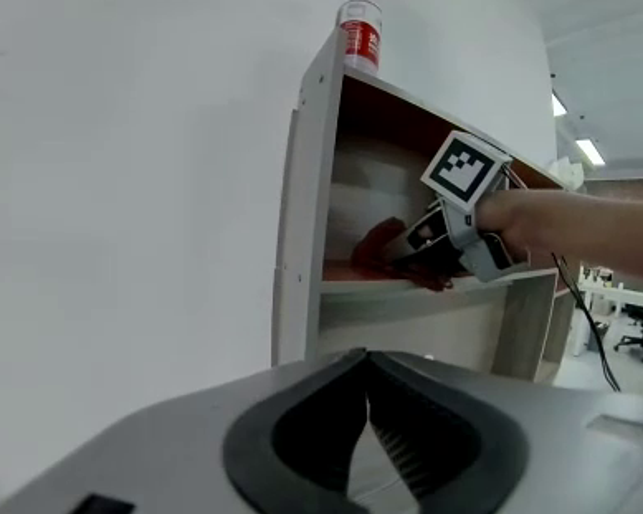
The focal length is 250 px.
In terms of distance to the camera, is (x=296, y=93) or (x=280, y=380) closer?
(x=280, y=380)

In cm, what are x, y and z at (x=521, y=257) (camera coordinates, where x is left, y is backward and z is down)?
(-22.4, -22.9, 0.5)

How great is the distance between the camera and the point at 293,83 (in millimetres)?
313

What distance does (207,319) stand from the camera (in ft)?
1.096

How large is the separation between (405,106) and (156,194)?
0.323m

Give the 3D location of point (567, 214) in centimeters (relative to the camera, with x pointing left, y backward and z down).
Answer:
(-25.0, -18.0, -3.8)

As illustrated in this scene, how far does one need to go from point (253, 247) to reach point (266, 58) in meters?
0.270

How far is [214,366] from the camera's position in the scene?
0.347 m

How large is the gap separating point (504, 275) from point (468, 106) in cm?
43.3

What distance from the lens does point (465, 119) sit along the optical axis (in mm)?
434

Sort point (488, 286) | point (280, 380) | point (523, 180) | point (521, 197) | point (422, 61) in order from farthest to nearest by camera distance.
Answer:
point (488, 286), point (523, 180), point (422, 61), point (521, 197), point (280, 380)

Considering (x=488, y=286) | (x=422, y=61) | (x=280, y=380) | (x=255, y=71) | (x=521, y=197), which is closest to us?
(x=280, y=380)

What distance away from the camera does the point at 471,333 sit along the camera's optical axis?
54.6 cm

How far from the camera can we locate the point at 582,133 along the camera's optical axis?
2.236 m

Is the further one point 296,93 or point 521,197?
point 296,93

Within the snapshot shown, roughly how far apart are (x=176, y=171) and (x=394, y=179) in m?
0.327

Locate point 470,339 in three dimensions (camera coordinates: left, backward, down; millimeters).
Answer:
(-363, -546, 216)

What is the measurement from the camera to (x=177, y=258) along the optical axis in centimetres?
30.9

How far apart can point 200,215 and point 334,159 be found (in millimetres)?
203

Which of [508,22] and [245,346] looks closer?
[245,346]

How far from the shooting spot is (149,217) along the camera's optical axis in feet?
0.942

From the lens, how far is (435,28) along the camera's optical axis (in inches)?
14.67

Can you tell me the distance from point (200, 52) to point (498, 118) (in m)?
0.666
